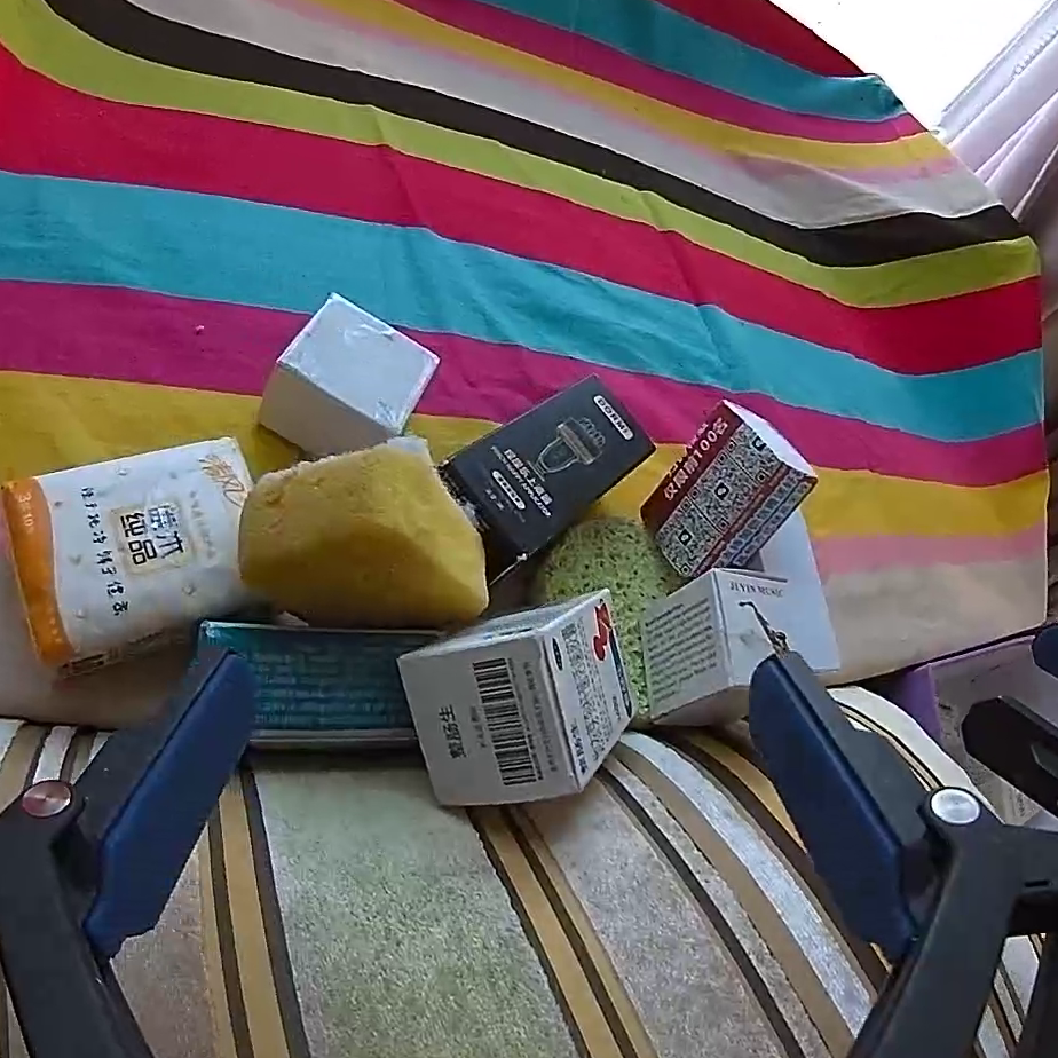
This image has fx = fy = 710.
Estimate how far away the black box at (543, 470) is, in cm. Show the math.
Physical span ≈ 4.0 cm
Edges: (510, 420), (577, 522)
Span in pixels = √((577 − 510)² + (522 − 420)²) = 122 px
Depth = focal length × physical span ÷ span in pixels = 710 × 4.0 ÷ 122 = 23.3 cm
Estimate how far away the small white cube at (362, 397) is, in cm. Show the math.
Physical span ≈ 4.5 cm
Edges: (284, 350), (405, 424)
Span in pixels = √((405 − 284)² + (424 − 350)²) = 142 px
Depth = focal length × physical span ÷ span in pixels = 710 × 4.5 ÷ 142 = 22.5 cm
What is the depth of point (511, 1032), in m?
0.106
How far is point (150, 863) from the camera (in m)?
0.069
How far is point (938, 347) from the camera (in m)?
0.534
